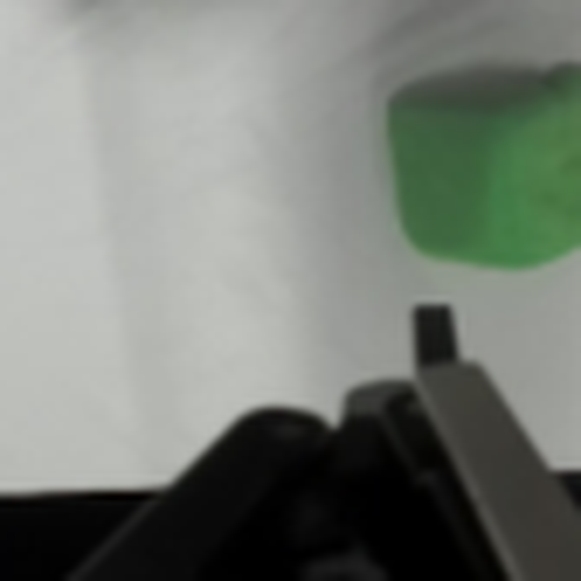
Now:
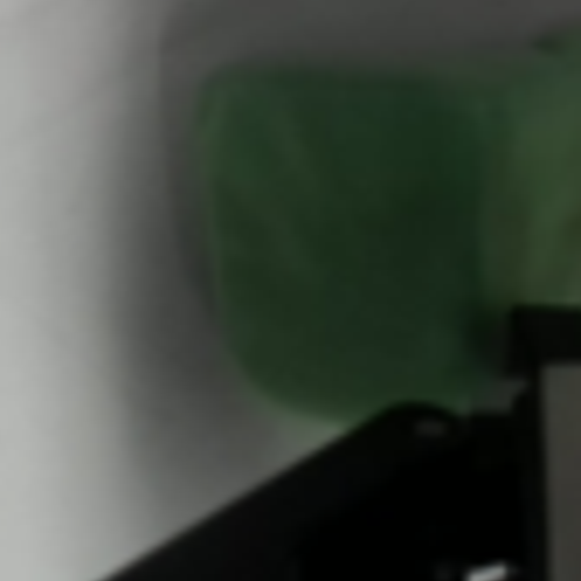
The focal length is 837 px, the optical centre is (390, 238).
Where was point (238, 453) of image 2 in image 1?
[409, 276]
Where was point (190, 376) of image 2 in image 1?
[386, 239]
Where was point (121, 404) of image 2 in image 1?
[355, 252]
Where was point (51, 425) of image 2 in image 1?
[323, 261]
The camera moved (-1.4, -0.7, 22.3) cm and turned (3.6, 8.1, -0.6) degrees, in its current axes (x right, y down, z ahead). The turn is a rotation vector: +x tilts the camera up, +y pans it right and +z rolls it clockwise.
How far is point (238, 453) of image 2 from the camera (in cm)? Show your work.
Match in image 1: (409, 276)
Lens distortion: small
Corrected for the turn = (409, 276) rotated by (-3.6, -8.1, 0.6) degrees = (289, 329)
Shift in y = 329 - 453 = -124 px
Pixels from centre = 329 - 238 = 91 px
Depth = (focal length * move down - pixels from centre * move ahead) / shift = (837 * (-0.7) - 91 * 22.3) / (-124) = (-585.9 - 2029.3) / (-124) = -2615.2 / (-124) = 21.1 cm
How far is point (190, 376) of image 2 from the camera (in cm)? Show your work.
Match in image 1: (386, 239)
Lens distortion: small
Corrected for the turn = (386, 239) rotated by (-3.6, -8.1, 0.6) degrees = (266, 291)
Shift in y = 291 - 376 = -85 px
Pixels from centre = 291 - 238 = 53 px
Depth = (focal length * move down - pixels from centre * move ahead) / shift = (837 * (-0.7) - 53 * 22.3) / (-85) = (-585.9 - 1181.9) / (-85) = -1767.8 / (-85) = 20.8 cm
